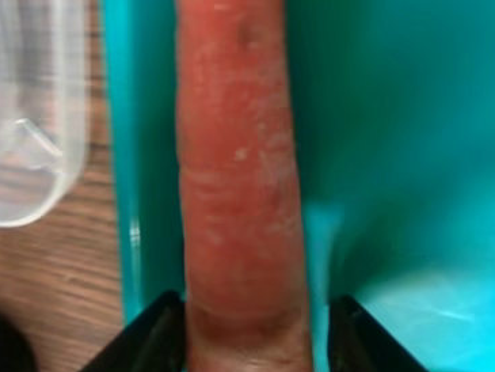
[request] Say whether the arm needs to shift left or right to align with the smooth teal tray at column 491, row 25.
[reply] right
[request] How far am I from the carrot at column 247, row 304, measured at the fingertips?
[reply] 20 mm
